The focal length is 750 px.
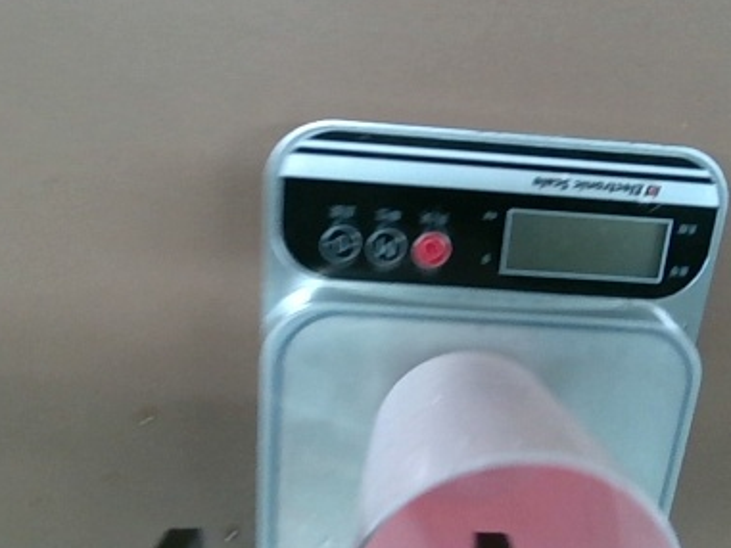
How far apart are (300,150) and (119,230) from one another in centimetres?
7.4

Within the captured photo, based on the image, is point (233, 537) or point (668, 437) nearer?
point (668, 437)

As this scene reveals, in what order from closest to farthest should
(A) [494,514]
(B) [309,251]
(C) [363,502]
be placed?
(C) [363,502] → (A) [494,514] → (B) [309,251]

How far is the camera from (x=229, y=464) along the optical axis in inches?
11.49

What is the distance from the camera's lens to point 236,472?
0.961 feet

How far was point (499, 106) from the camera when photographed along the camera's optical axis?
249mm

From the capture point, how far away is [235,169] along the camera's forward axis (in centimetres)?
25.4

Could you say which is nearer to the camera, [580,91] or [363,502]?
[363,502]

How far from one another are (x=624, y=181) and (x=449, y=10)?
0.079 m

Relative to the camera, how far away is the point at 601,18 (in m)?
0.240

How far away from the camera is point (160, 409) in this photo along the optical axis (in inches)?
11.14

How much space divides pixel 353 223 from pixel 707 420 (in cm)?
16.6

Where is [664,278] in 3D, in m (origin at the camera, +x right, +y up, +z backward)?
(0.102, -0.002, -0.251)

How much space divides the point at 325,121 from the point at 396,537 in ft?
0.438

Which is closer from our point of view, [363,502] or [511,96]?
[363,502]

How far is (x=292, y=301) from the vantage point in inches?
9.79

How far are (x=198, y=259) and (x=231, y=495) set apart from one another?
99 millimetres

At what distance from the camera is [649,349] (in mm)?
253

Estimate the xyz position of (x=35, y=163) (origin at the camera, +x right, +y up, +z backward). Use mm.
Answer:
(-110, 37, -252)

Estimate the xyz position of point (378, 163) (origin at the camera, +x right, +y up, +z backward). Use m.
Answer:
(0.004, 0.035, -0.235)

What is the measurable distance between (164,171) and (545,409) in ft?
0.482

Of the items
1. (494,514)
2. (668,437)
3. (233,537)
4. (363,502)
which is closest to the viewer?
(363,502)

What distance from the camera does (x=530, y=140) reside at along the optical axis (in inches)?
9.72
